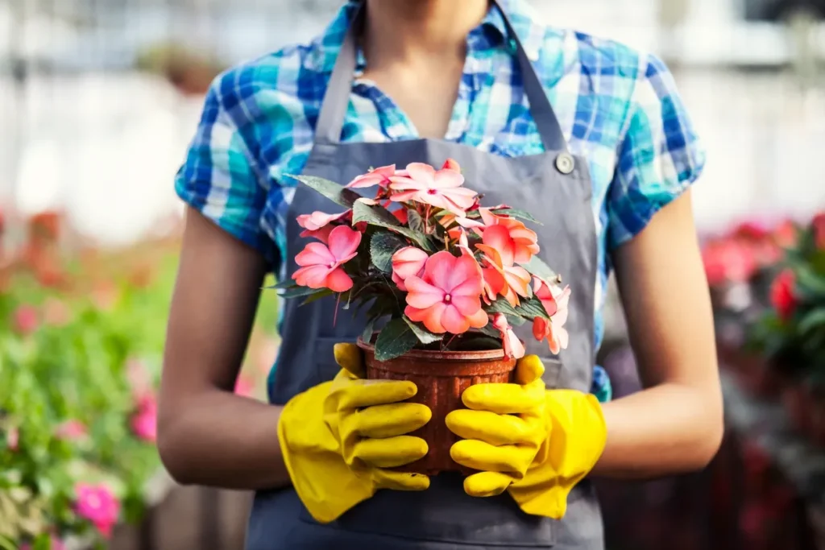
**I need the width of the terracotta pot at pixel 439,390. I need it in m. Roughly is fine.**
roughly 0.1 m

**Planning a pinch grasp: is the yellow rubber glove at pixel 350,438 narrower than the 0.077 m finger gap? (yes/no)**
no

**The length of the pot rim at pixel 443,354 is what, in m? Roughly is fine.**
roughly 0.1 m

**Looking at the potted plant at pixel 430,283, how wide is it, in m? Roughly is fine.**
roughly 0.2 m

